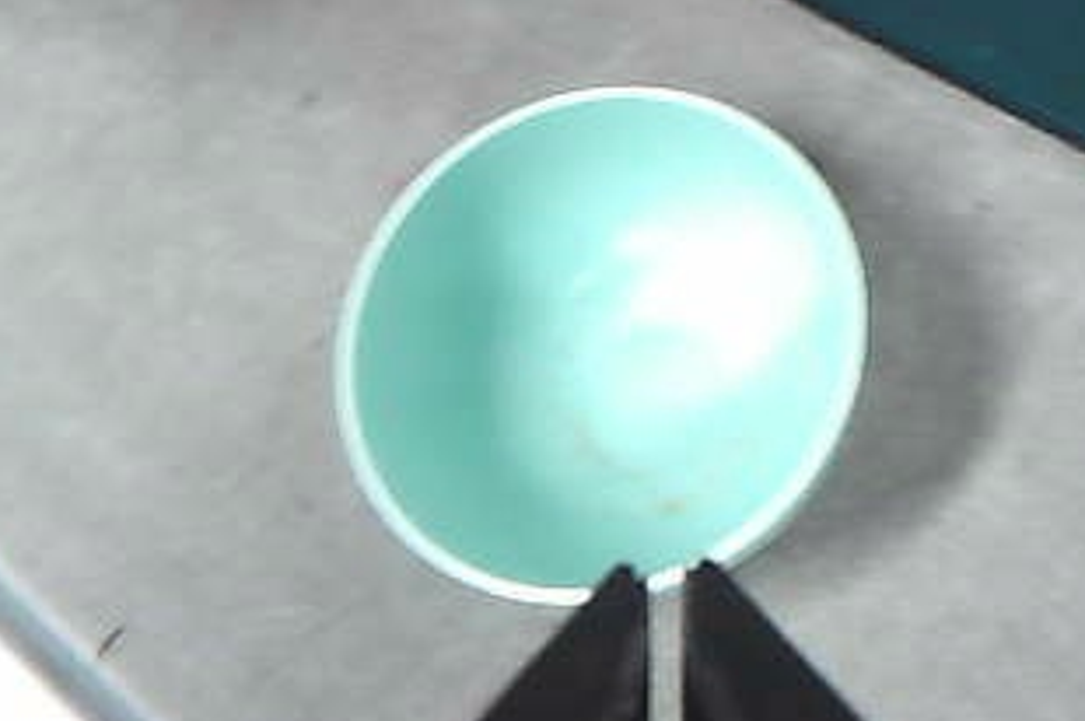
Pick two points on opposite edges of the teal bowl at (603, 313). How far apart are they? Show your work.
Real span ≈ 12.3 cm
Opposite edges: (337, 344), (862, 344)
Apparent span = 862 − 337 = 525 px
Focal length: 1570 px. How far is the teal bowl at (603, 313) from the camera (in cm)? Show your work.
Distance from the camera = focal length × real span / apparent span = 1570 × 12.3 / 525 = 36.8 cm
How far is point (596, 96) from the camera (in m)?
0.375
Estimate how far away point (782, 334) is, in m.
0.387
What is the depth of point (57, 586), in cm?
42.0
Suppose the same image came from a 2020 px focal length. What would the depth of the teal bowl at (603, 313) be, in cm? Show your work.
Distance from the camera = focal length × real span / apparent span = 2020 × 12.3 / 525 = 47.3 cm
